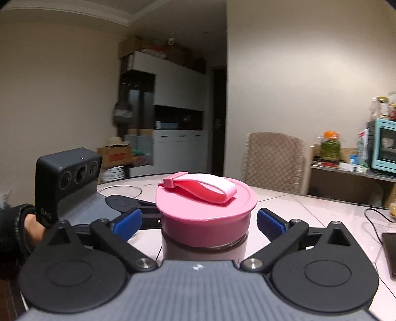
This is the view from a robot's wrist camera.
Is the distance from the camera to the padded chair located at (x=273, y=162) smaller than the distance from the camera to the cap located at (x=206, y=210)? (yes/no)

no

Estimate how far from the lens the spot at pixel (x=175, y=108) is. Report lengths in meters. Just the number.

2.84

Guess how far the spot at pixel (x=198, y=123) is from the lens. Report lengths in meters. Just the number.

3.21

